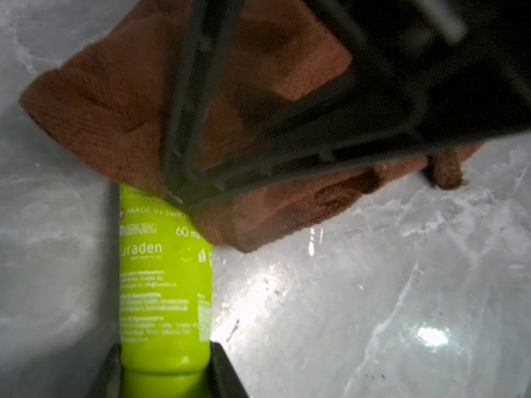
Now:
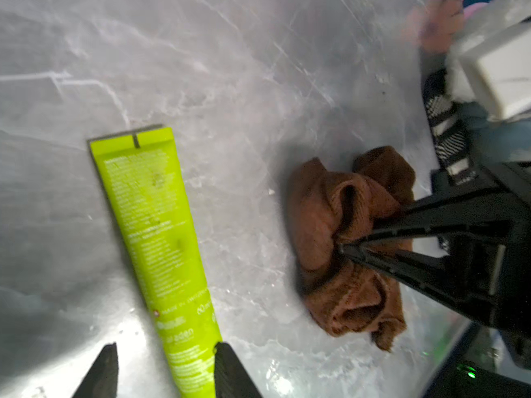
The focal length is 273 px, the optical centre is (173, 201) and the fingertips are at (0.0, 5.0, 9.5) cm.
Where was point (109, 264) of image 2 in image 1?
[5, 164]
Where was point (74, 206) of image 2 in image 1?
out of view
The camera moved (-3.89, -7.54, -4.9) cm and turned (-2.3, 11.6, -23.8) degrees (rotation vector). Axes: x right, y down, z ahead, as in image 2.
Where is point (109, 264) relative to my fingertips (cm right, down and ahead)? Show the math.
Match in image 1: (5, 164)
Lens distortion: small
Without the rotation = (5, 164) rotated by (2.3, -11.6, 23.8) degrees = (-45, 58)
Disparity in y = 58 − 264 = -206 px
Pixels from centre = 58 − 201 = -143 px
Depth = (focal length × move down − pixels from centre × move ahead) / disparity = (273 × (-7.54) − (-143) × (-4.9)) / (-206) = (-2058.42 − 700.7) / (-206) = -2759.12 / (-206) = 13.4 cm
Right of the camera ≈ -3.1 cm
Down from the camera ≈ 2.9 cm
Offset = (right, down, depth) − fingertips = (-3.1, 2.9, 13.4) − (0.0, 5.0, 9.5) = (-3.1, -2.1, 3.9) cm
Between the fingers? no
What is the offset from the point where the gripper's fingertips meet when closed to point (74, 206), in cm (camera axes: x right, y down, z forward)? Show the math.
Match in image 1: out of view, so can't triangulate
Depth ≈ 13.1 cm
Right of the camera = (x − centre x) × depth / focal length = (74 − 173) × 13.1 / 273 = -4.8 cm
Down from the camera = (y − centre y) × depth / focal length = (206 − 201) × 13.1 / 273 = 0.2 cm
Offset = (right, down, depth) − fingertips = (-4.8, 0.2, 13.1) − (0.0, 5.0, 9.5) = (-4.8, -4.8, 3.6) cm
Between the fingers? no
